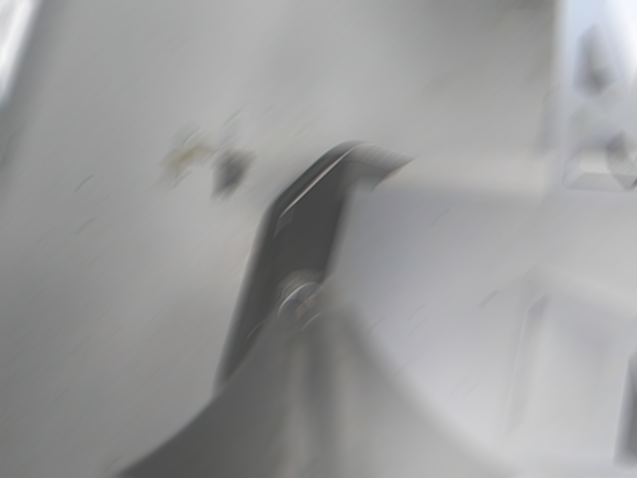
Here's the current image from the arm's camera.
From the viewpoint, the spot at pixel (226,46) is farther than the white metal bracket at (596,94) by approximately 23.5 inches.
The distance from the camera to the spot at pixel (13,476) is 34.5 inches.
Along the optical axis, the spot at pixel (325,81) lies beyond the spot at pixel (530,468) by 23.5 inches.
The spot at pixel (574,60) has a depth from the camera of 16.0 inches.
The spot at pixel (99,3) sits 38.1 inches from the camera.
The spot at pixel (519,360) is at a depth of 20.0 inches.
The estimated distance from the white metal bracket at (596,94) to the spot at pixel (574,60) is 1.1 inches.
